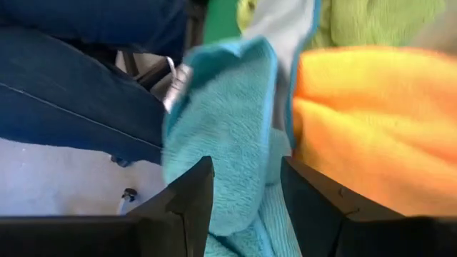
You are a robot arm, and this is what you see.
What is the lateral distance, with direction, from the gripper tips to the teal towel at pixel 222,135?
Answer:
left: 1.5 centimeters
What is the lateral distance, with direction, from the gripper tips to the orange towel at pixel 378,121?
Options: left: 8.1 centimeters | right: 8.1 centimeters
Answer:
right: 8.1 centimeters
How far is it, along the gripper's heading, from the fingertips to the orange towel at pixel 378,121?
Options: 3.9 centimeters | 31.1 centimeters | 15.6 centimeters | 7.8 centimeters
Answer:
3.9 centimeters
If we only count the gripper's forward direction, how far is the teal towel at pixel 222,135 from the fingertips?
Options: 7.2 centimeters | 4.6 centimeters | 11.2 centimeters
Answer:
4.6 centimeters
